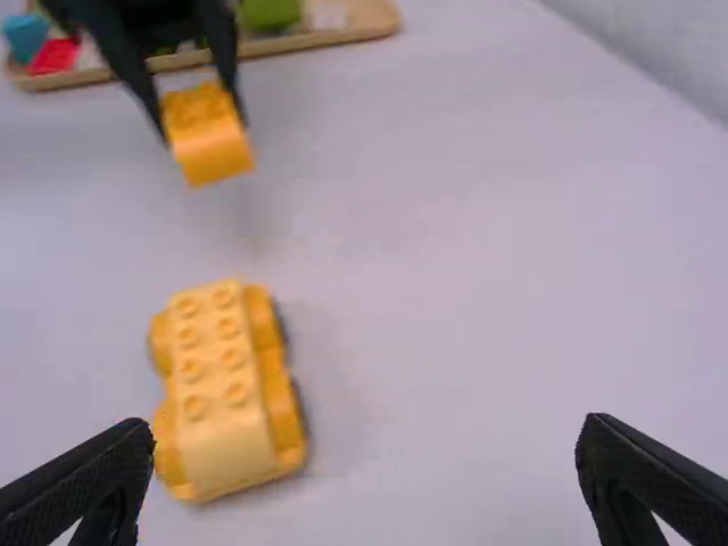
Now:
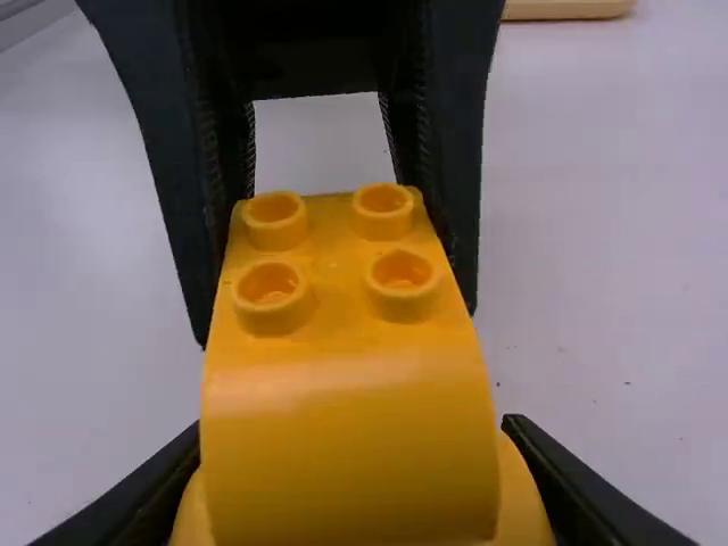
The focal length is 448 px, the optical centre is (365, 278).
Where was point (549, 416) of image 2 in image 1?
[314, 352]
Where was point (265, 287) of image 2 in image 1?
moved
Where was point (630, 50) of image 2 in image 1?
[389, 74]
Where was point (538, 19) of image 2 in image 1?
[326, 46]
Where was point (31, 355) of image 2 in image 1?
[20, 392]
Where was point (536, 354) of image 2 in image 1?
[309, 322]
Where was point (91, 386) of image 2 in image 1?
[67, 398]
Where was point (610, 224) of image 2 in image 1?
[356, 232]
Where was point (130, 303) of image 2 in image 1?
[72, 346]
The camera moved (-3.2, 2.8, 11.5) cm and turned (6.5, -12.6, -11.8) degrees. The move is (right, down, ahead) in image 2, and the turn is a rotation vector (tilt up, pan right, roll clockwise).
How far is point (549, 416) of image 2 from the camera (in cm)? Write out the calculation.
Match in image 1: (314, 352)
Lens distortion: small
With the camera's turn undone = (314, 352) rotated by (-6.5, 12.6, 11.8) degrees = (393, 403)
Shift in x = 393 − 549 = -156 px
Pixels from centre = 393 − 365 = 28 px
Depth = (focal length × move right − pixels from centre × move ahead) ÷ shift = (448 × (-3.2) − 28 × 11.5) ÷ (-156) = (-1433.6 − 322) ÷ (-156) = -1755.6 ÷ (-156) = 11.3 cm
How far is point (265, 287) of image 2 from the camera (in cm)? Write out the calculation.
Match in image 1: it moved, so can't triangulate
Depth ≈ 6.2 cm
